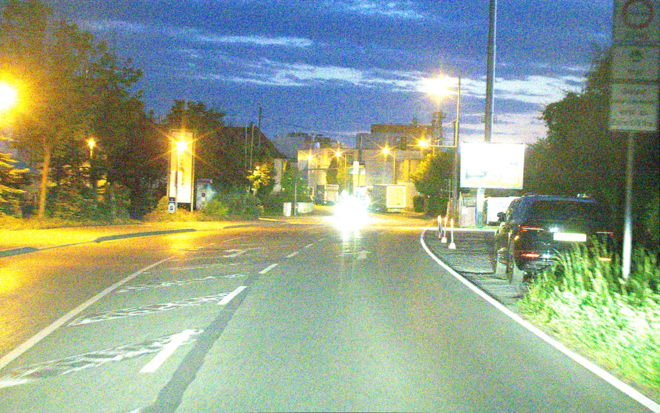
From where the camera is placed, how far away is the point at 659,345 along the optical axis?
32.0 ft

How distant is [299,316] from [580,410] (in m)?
6.54

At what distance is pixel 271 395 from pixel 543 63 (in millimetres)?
7019

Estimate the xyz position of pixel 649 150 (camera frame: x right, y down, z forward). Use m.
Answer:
(8.19, -1.30, 30.02)

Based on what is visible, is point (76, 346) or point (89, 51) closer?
point (76, 346)

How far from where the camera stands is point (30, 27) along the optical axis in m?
40.7

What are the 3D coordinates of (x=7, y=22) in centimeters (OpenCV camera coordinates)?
(-1156, -643, 4248)

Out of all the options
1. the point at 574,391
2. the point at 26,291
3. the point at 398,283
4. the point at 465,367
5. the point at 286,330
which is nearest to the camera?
the point at 574,391

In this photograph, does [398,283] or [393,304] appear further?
[398,283]

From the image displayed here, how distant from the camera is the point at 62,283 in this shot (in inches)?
748

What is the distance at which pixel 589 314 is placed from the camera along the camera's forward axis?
1130 cm

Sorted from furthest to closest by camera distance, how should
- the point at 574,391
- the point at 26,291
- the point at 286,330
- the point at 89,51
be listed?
the point at 89,51, the point at 26,291, the point at 286,330, the point at 574,391

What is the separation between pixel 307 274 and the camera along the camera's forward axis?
22.1m

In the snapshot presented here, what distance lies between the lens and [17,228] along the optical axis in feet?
117

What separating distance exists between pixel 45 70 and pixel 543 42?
30.0m

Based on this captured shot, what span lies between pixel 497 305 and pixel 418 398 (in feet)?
25.7

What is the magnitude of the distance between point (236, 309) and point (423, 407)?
7199mm

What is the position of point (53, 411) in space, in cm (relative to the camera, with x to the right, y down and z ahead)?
(-188, 141, 805)

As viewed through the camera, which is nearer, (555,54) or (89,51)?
(555,54)

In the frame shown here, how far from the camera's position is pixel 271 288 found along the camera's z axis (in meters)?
18.7

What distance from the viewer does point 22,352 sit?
10.9 meters

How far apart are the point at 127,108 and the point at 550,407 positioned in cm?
4052

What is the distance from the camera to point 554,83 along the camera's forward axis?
47.5ft
